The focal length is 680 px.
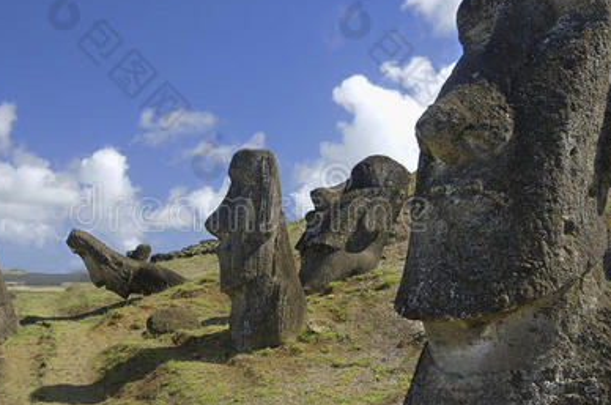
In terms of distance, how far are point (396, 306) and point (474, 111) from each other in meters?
1.88

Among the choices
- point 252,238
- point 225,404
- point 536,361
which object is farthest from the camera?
point 252,238

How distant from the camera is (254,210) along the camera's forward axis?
50.7 feet

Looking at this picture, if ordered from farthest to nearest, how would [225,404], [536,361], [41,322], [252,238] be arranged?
[41,322] → [252,238] → [225,404] → [536,361]

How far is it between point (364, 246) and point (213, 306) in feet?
16.9

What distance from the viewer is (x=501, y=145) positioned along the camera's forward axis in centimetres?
590

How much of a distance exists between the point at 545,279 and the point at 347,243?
50.3ft

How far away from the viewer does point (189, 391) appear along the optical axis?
13.1 m

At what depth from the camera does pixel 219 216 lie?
15.7 metres

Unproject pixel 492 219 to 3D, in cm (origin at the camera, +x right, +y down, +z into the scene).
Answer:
(154, 14, 574)

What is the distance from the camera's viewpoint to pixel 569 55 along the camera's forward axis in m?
6.08

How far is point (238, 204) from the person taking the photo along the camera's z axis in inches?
614

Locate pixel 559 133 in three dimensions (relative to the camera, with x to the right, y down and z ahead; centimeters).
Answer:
(214, -59, 589)

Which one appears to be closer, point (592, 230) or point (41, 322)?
point (592, 230)

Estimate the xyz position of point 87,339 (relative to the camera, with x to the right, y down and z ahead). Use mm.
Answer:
(-6391, 4018, 19406)

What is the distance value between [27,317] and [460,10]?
20328 millimetres

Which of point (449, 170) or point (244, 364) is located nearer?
point (449, 170)

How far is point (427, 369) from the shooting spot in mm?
6260

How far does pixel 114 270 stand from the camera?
24486 mm

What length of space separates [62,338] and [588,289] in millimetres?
16821

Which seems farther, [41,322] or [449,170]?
[41,322]

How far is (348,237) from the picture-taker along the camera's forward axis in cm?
2092

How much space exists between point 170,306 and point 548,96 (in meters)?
16.9
